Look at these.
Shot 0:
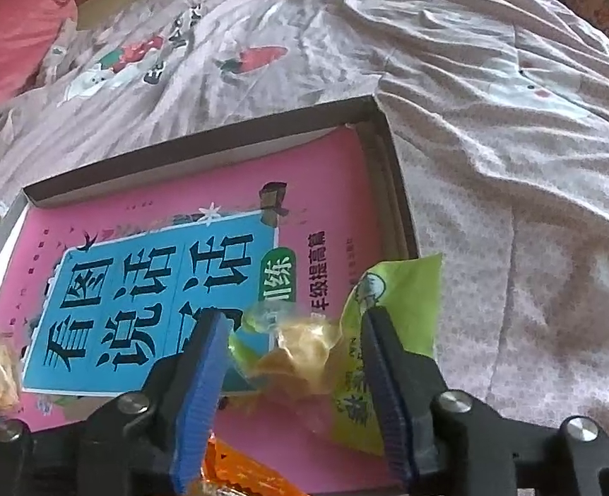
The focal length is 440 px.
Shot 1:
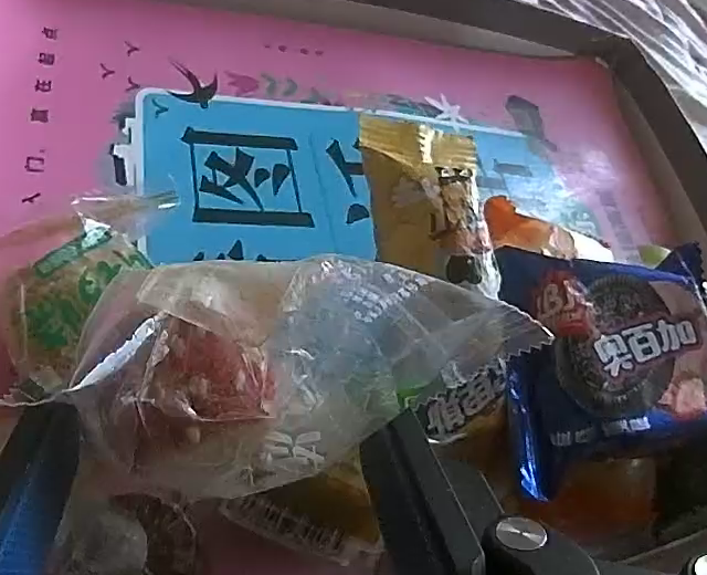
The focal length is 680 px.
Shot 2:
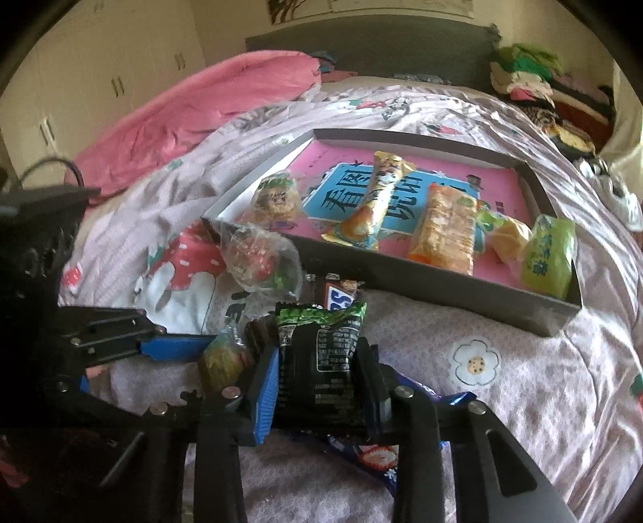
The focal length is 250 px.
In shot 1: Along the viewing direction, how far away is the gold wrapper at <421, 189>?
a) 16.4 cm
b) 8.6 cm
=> a
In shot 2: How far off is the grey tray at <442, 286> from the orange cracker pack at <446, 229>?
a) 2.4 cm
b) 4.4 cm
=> b
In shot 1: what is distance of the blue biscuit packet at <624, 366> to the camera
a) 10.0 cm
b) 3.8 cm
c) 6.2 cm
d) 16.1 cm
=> d
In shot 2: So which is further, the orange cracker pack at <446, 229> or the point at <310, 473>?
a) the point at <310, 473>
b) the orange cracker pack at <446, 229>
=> b
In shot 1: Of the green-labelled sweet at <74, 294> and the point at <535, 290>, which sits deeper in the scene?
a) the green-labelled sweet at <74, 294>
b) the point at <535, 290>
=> b
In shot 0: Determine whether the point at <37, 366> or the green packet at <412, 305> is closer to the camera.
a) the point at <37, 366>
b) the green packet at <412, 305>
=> b
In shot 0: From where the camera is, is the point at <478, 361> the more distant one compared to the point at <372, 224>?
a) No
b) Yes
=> a
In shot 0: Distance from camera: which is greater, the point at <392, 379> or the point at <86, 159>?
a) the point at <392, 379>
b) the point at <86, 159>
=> b
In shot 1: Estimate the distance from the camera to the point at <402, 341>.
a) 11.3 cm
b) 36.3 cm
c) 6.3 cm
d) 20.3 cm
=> a
